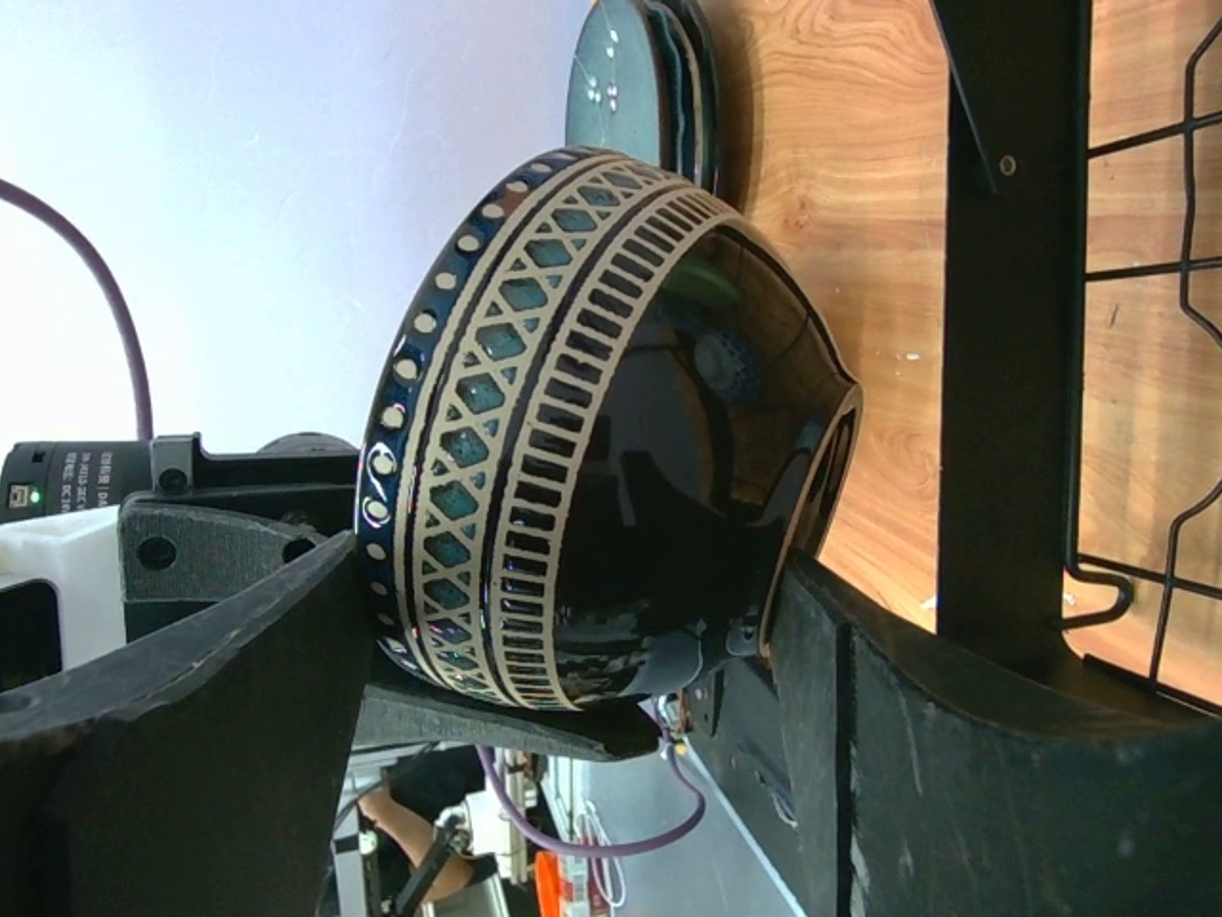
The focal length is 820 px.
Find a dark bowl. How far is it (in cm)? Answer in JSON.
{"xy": [610, 440], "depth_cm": 11.6}
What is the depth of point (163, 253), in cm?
77.6
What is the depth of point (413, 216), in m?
0.827
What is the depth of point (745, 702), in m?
0.568
